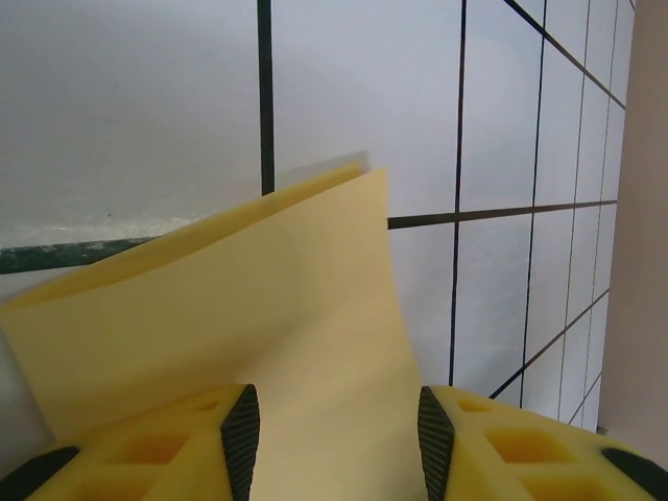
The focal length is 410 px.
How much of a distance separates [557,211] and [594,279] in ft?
0.54

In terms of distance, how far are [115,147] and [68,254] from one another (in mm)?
20

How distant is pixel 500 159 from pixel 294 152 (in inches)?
5.35

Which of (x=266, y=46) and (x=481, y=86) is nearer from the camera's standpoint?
(x=266, y=46)

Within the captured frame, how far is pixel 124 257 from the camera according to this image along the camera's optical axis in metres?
0.08

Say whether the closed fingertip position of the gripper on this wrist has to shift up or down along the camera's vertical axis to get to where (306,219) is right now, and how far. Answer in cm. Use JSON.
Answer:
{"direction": "up", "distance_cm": 4.3}

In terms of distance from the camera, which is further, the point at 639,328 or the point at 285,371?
the point at 639,328

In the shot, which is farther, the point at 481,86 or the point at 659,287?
the point at 659,287

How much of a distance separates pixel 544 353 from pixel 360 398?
0.708 feet

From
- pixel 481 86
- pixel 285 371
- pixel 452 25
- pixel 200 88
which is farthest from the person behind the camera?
pixel 481 86

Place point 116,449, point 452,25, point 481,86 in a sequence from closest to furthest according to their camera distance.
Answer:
point 116,449 → point 452,25 → point 481,86

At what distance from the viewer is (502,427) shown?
70 millimetres

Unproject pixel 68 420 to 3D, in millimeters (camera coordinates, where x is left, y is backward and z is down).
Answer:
(46, -72, 29)

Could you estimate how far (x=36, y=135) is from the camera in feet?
0.21

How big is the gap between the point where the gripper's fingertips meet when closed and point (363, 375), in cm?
4.1

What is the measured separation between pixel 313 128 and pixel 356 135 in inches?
0.70

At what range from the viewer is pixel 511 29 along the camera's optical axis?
0.20 meters

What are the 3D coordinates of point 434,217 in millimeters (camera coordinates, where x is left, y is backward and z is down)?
(-40, -160, -14)

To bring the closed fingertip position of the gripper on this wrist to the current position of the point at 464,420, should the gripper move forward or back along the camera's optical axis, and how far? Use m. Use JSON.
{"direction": "back", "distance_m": 0.022}

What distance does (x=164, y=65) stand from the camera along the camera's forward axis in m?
0.08

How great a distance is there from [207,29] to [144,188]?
36 millimetres

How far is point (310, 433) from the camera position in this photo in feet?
0.39

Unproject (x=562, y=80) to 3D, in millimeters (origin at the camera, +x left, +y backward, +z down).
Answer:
(-149, -266, -112)

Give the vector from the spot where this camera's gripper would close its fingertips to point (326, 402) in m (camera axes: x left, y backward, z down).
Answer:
(0.003, -0.028, 0.010)

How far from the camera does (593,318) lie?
0.42 metres

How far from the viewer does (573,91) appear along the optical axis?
11.37 inches

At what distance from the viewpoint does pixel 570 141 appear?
29.4 centimetres
